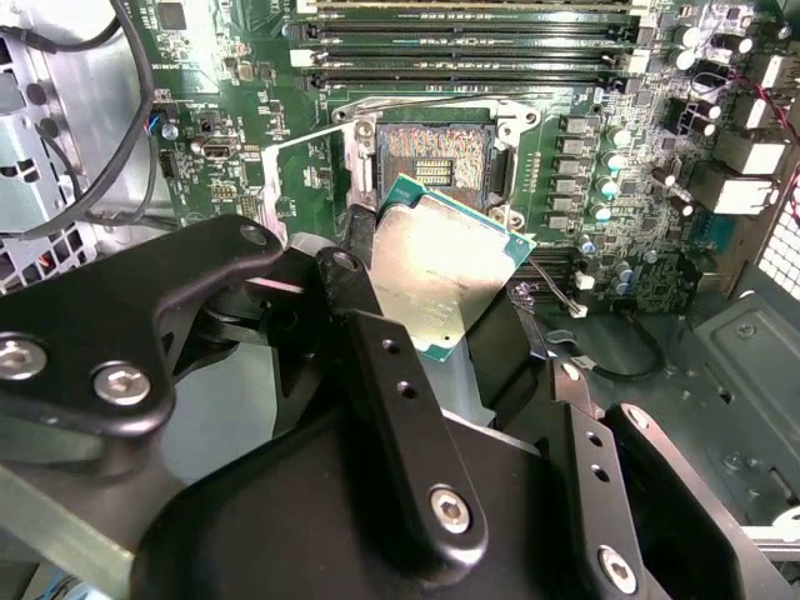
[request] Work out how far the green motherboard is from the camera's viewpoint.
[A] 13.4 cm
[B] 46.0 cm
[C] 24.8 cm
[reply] [C]
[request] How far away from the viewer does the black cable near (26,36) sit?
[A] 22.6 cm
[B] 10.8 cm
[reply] [A]
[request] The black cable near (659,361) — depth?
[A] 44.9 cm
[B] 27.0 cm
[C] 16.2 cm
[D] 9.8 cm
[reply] [B]
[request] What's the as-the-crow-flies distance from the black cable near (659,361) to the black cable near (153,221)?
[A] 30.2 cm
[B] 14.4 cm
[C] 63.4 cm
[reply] [A]
